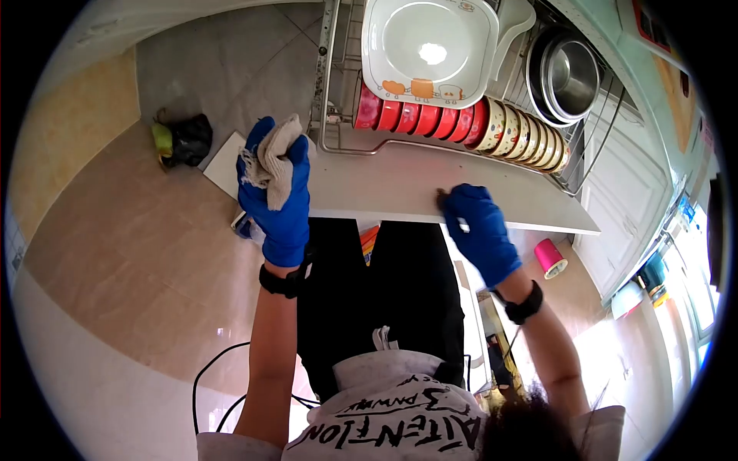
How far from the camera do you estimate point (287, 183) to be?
192mm

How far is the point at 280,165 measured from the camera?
17.6cm

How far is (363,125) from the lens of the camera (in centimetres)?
36.1

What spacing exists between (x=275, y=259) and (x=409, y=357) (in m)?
0.233

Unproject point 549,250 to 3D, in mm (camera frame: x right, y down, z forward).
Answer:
(1587, 150, 1585)

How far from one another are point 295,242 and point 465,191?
216mm

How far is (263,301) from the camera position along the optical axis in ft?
0.903

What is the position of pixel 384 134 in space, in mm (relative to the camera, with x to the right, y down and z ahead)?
(36, -185, 416)

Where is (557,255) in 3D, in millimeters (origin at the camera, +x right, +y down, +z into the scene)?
(1676, 193, 1554)

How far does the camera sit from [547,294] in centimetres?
158.8

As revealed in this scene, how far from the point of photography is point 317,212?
0.312 meters

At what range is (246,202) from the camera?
8.08 inches

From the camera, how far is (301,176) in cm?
21.3

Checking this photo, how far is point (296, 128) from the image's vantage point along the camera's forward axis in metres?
0.183
